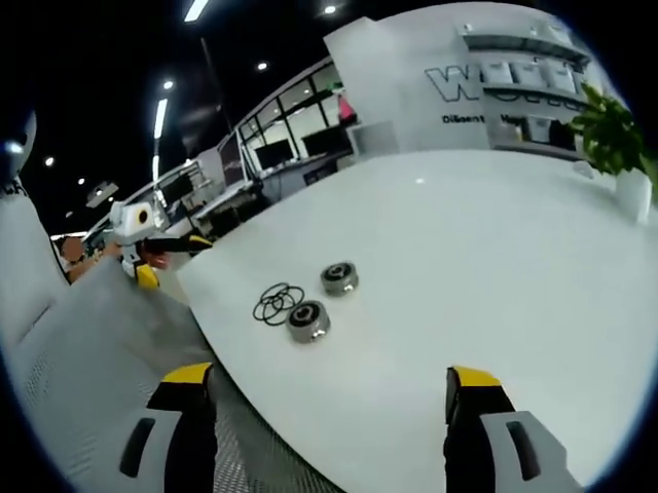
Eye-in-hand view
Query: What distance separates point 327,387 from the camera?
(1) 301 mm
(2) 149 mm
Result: 2
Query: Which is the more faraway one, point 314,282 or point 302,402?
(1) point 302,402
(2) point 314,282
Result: 2
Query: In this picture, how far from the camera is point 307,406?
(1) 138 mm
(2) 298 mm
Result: 1
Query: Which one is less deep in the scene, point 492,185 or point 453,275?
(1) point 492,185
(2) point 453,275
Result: 2
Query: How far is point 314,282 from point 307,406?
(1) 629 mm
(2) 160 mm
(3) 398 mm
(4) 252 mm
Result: 2
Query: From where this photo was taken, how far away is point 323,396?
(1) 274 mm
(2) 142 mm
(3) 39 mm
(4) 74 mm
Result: 2
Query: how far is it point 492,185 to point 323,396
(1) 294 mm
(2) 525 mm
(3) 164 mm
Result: 2
